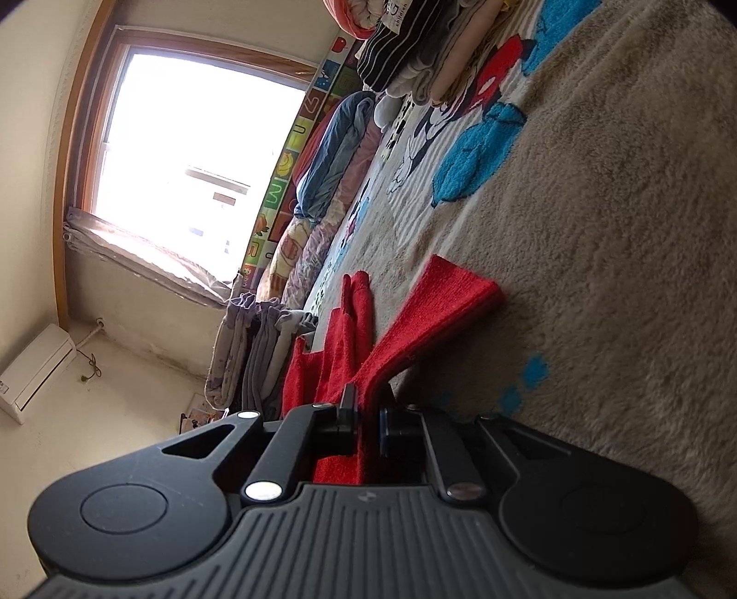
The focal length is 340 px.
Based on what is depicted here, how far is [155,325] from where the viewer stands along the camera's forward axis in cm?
219.1

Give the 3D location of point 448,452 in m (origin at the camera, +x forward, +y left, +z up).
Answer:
(0.069, -0.018, -0.031)

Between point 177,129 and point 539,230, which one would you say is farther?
point 177,129

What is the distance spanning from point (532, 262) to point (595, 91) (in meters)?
0.07

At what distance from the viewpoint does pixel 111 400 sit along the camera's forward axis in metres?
1.86

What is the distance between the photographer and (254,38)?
4.242 ft

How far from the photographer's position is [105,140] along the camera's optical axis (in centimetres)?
158.4

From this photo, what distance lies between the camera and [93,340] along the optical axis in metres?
2.13

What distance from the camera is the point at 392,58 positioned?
0.950ft

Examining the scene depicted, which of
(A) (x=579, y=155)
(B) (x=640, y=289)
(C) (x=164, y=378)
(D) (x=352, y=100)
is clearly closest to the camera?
(B) (x=640, y=289)

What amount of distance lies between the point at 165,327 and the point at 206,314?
0.41m

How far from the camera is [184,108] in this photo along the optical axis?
5.092ft

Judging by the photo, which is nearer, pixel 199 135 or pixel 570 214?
pixel 570 214

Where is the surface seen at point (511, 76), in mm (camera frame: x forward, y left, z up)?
(176, -99, 158)

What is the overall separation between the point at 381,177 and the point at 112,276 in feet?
7.54

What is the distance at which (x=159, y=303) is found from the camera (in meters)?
2.09

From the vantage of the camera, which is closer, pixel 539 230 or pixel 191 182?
pixel 539 230

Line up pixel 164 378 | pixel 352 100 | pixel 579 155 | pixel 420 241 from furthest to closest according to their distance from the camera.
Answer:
pixel 164 378 > pixel 352 100 > pixel 420 241 > pixel 579 155

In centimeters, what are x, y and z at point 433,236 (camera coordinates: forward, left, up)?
(21.3, -4.4, 4.8)

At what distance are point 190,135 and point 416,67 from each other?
1.88 metres

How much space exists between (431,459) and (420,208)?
0.805ft

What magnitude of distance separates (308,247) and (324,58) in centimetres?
100.1

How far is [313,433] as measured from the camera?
86 mm
